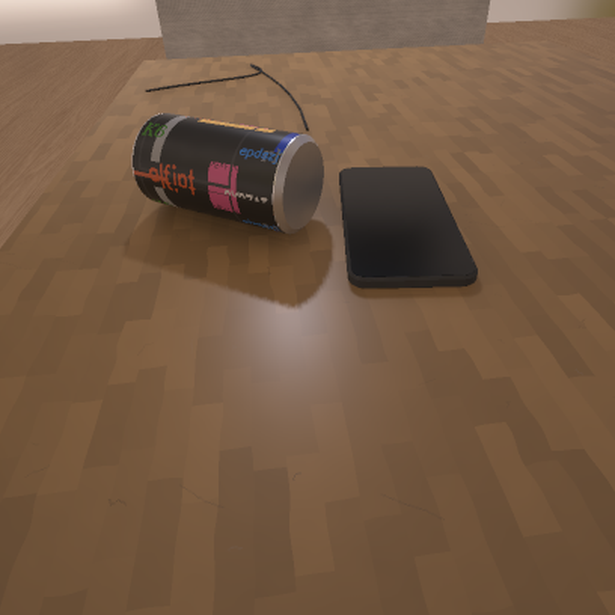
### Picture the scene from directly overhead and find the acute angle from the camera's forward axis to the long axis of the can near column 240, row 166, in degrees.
61

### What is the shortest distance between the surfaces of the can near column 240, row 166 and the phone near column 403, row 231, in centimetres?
1.7

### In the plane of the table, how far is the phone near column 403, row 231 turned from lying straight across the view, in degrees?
89

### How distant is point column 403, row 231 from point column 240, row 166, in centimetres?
11.2

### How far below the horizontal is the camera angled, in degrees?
40

